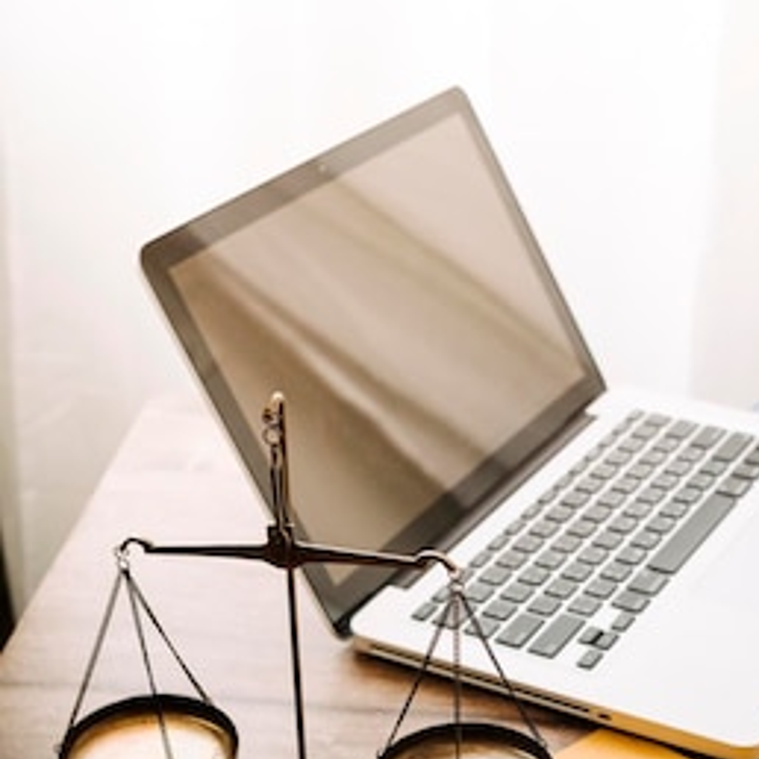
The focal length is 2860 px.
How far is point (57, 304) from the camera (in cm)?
177.6
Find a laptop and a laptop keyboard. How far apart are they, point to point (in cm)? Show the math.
Laptop: at (513, 430), depth ≈ 138.6 cm
Laptop keyboard: at (610, 536), depth ≈ 132.1 cm
Offset across the image ≈ 7.0 cm
Depth offset = 138.6 - 132.1 = 6.5 cm
Total distance = sqrt(offset across the image^2 + depth offset^2) = sqrt(7.0^2 + 6.5^2) = 9.6 cm
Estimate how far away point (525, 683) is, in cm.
121.3
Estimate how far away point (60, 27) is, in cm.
168.9
